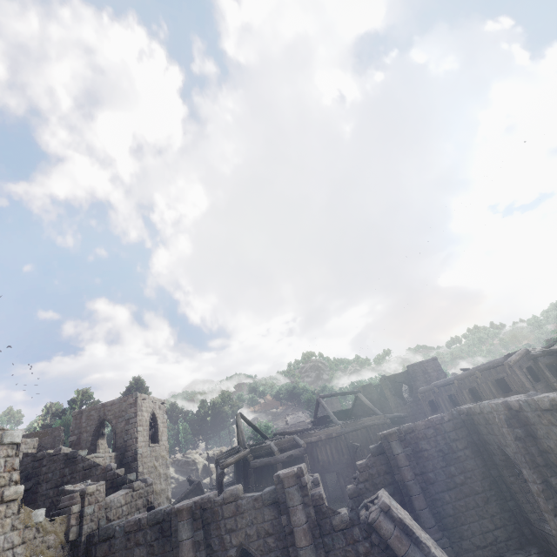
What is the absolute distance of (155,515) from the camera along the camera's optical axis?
1202cm

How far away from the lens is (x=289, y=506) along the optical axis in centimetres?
1108

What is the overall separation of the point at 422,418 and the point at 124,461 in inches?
1206

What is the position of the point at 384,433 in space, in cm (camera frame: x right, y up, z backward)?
(605, -889, -1594)

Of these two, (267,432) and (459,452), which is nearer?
(459,452)

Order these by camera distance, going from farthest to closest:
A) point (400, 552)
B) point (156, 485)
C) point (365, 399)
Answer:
point (365, 399) > point (156, 485) > point (400, 552)

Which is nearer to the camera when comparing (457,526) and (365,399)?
(457,526)

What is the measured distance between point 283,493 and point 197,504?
3.70 meters

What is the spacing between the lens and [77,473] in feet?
59.2

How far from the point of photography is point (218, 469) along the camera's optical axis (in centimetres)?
2312

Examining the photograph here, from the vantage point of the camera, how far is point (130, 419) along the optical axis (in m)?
24.8

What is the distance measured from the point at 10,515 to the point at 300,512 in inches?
418

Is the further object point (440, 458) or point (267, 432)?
point (267, 432)

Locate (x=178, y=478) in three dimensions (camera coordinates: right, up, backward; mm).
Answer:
(-14100, -28262, -39406)

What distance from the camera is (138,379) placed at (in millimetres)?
55312

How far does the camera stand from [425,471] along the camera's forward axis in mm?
15109

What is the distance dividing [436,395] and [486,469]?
879cm

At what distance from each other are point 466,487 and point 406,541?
6.95 m

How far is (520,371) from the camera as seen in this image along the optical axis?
17594 mm

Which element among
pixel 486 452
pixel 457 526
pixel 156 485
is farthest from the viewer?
pixel 156 485

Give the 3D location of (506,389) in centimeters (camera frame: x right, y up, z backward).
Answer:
(1802, -875, -2197)

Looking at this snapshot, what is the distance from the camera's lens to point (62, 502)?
1242 cm

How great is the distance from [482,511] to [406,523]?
7009 millimetres
